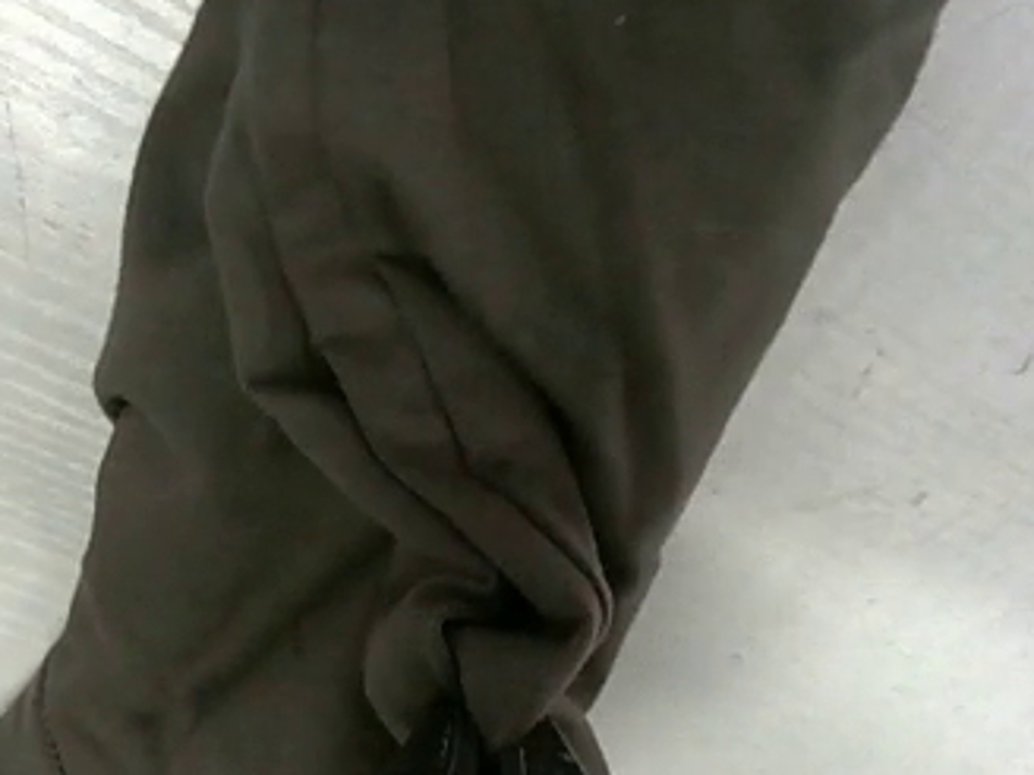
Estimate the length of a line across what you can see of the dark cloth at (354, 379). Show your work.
Real span ≈ 8.0 cm
Edge pixels: (117, 302), (693, 490)
Span in the image = sqrt((693 - 117)^2 + (490 - 302)^2) = 606 px
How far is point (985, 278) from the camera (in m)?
0.178
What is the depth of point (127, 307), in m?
0.165
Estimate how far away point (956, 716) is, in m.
0.230
